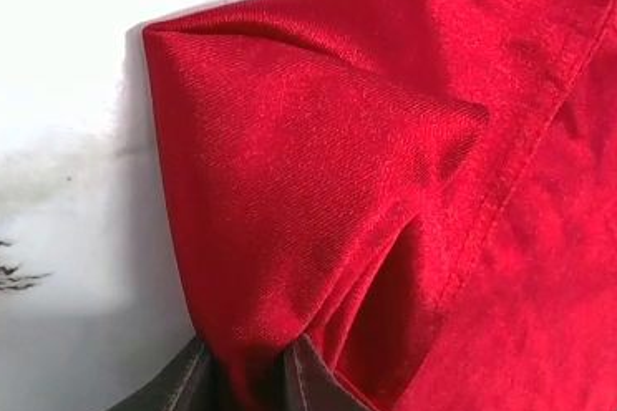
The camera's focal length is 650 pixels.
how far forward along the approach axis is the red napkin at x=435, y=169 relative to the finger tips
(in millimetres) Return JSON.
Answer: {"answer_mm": 44}
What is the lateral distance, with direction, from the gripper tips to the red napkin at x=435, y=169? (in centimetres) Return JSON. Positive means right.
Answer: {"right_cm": 4.7}
